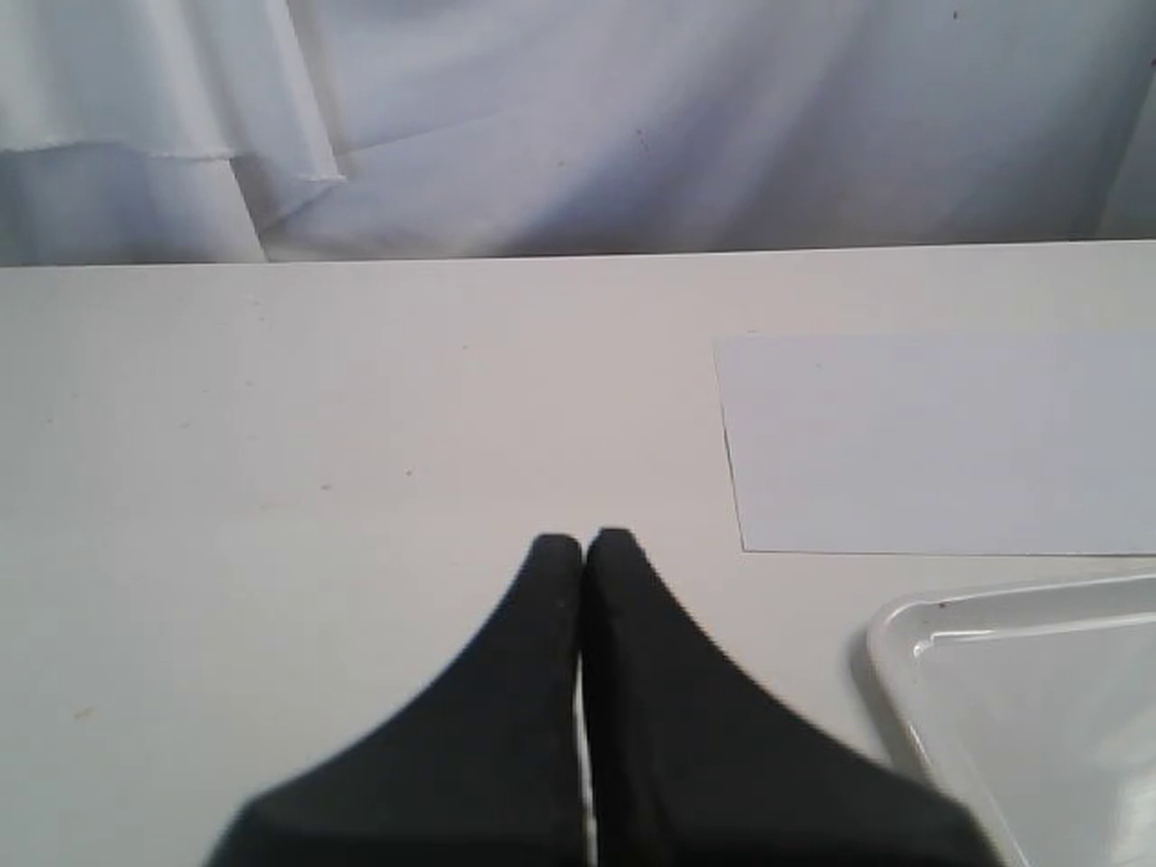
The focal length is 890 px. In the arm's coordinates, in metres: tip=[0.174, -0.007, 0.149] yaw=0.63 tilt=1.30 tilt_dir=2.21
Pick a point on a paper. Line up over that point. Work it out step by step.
Paper: pixel (885, 443)
Where the gripper would land: below the image
Gap right in the image: about 0.162 m
Gap up in the image: about 0.305 m
Image right, in the arm's axes = (cos(yaw), sin(yaw)) = (cos(0.63), sin(0.63)) = (0.808, 0.589)
Image up, in the arm's axes = (-sin(yaw), cos(yaw)) = (-0.589, 0.808)
Move = gap right * image right + gap up * image up = 0.162 * (0.808, 0.589) + 0.305 * (-0.589, 0.808) = (-0.049, 0.342) m
New position = tip + move = (0.174, -0.007) + (-0.049, 0.342) = (0.125, 0.335) m
Length of the move = sqrt((-0.049)^2 + 0.342^2) = 0.345 m
Lined up already (within 0.02 m)? 0.345 >= 0.02, so no
